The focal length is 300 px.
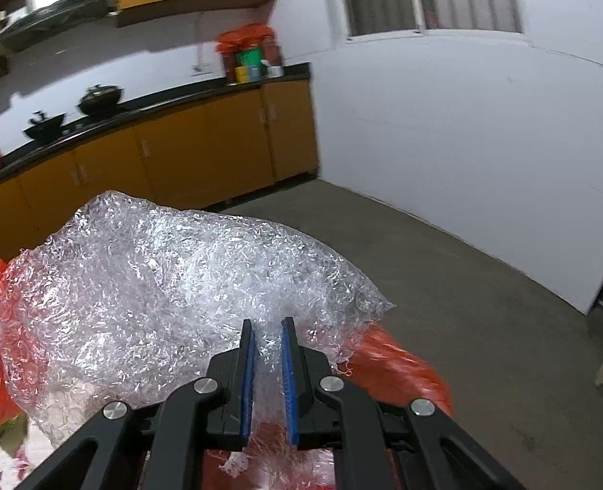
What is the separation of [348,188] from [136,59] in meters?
1.77

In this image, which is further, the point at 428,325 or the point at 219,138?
the point at 219,138

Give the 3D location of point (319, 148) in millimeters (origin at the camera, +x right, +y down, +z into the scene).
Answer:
(139, -686, 2029)

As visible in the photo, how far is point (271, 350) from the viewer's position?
0.371 feet

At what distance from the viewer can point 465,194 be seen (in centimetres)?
120.6

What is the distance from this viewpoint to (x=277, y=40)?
1856 mm

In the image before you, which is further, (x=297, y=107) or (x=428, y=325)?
(x=297, y=107)

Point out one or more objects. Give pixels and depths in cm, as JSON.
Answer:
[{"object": "red-lined trash bin", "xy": [403, 374], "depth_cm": 25.1}]

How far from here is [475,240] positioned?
124.2cm

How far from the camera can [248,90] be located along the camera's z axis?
5.277 feet

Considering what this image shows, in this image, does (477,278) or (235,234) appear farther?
(477,278)

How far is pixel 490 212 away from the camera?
3.674 ft

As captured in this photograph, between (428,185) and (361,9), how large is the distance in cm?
117.1

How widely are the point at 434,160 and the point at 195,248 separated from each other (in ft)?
4.62

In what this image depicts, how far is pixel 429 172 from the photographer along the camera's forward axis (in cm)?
134.2

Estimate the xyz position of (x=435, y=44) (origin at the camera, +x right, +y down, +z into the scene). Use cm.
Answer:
(61.9, -87.6, 98.5)

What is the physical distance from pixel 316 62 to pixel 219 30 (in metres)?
0.85

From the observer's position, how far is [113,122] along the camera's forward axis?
4.090 ft
